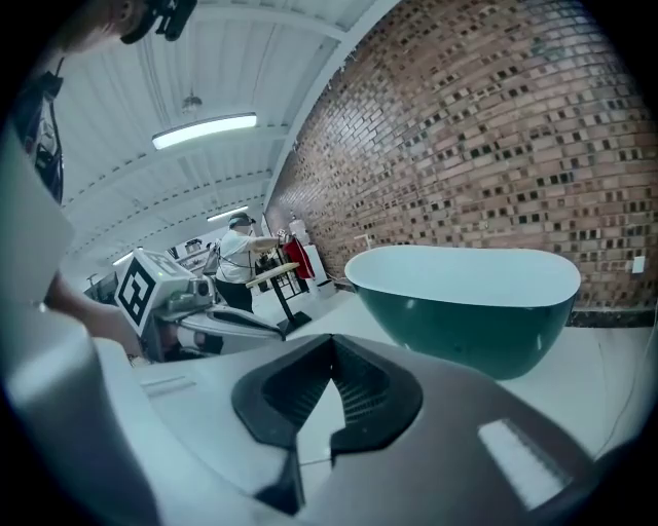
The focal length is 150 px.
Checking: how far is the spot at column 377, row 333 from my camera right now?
I'd say 4.0ft.
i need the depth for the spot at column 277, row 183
Its depth is about 10.1ft.
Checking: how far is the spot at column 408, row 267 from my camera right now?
I'd say 3.8ft.
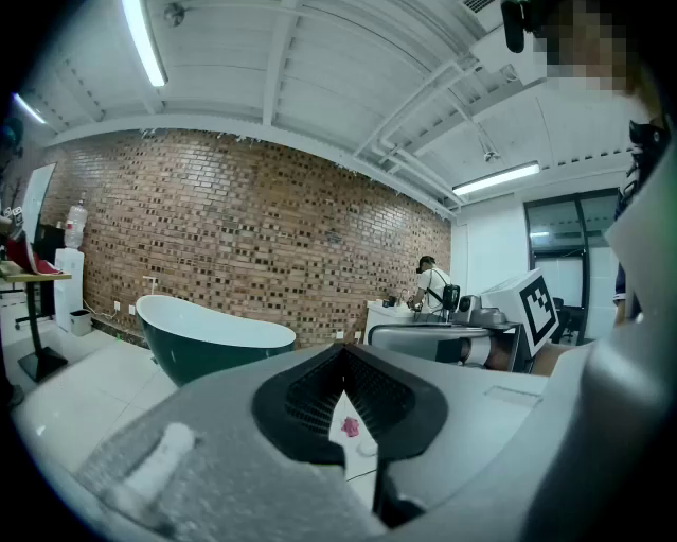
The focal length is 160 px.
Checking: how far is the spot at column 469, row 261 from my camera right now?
I'd say 7.8ft.
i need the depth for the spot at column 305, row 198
Its depth is about 5.3ft.
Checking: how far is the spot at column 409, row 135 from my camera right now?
I'd say 4.9ft.
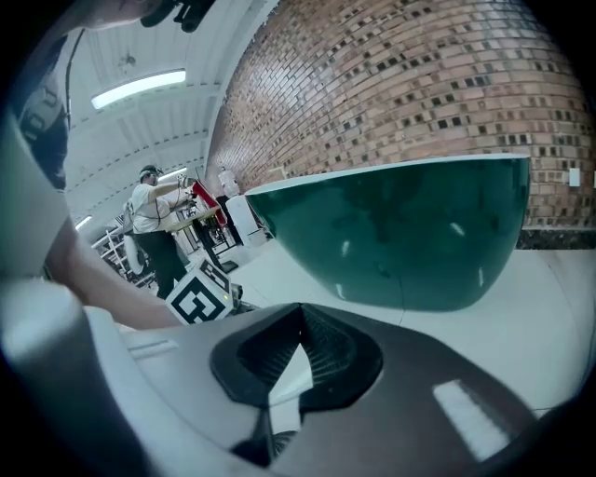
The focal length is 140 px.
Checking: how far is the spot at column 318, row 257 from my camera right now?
I'd say 1.8ft.
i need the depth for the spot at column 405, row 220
Its depth is about 0.9ft.
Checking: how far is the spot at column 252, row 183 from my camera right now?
I'd say 6.4ft.
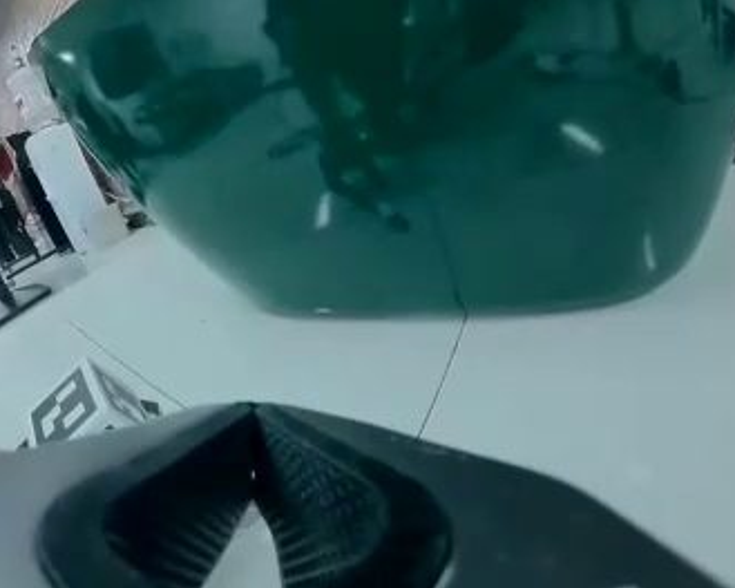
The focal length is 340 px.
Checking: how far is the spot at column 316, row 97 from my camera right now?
I'd say 1.0ft.
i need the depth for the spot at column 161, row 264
Its depth is about 3.4ft.
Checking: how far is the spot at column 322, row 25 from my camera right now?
I'd say 0.8ft.
